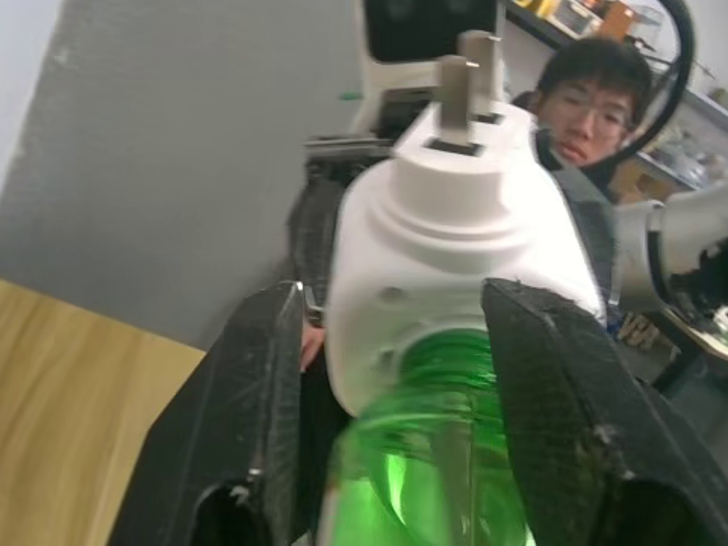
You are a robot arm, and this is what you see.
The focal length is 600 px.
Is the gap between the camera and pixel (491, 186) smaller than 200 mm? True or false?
true
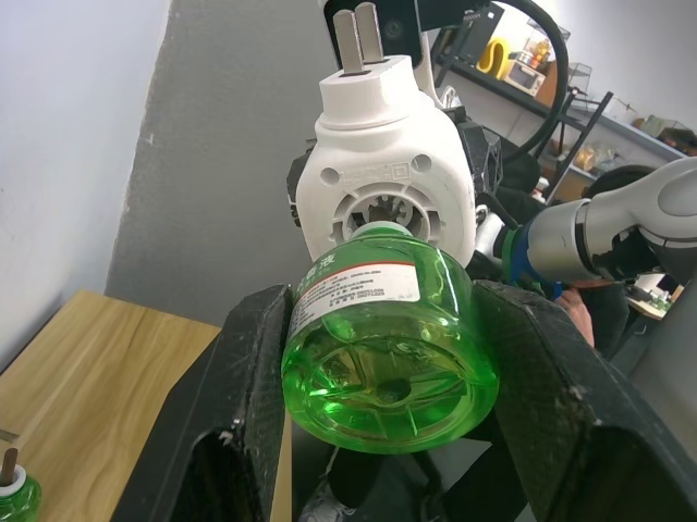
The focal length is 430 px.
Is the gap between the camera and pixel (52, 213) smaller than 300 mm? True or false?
false
